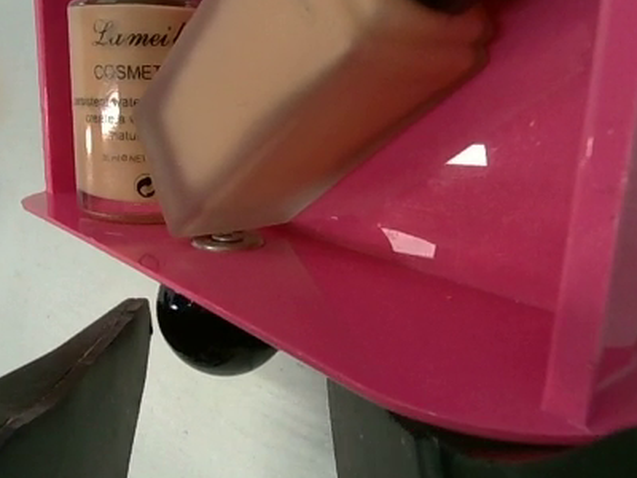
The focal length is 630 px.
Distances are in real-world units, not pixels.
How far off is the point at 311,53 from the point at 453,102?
1.15 inches

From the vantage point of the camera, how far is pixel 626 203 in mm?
65

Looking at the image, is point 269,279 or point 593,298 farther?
point 269,279

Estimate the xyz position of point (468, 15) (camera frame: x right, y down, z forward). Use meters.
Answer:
(0.023, -0.034, 0.097)

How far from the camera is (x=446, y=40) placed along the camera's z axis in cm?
9.6

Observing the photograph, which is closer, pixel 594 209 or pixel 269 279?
pixel 594 209

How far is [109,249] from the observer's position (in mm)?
126

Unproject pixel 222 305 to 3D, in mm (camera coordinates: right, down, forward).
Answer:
(-15, 10, 97)

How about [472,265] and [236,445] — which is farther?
[236,445]

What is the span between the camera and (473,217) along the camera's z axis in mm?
106

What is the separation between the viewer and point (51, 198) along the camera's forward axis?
7.09 inches

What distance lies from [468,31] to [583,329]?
52 millimetres

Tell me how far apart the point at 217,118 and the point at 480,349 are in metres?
0.062

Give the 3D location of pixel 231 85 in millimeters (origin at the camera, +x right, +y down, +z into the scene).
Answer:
(-15, -27, 110)

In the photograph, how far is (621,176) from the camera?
0.208 feet

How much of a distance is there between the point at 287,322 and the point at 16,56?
0.439m

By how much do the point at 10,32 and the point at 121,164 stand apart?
40.1 cm

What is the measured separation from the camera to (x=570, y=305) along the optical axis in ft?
0.222

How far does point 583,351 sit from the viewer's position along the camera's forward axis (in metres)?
0.067

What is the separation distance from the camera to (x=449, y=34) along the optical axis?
0.314 ft

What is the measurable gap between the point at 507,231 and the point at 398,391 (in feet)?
0.128

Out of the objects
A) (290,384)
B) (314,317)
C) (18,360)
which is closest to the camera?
(314,317)

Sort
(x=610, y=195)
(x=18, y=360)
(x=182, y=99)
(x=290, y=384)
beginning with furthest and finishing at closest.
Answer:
(x=18, y=360)
(x=290, y=384)
(x=182, y=99)
(x=610, y=195)
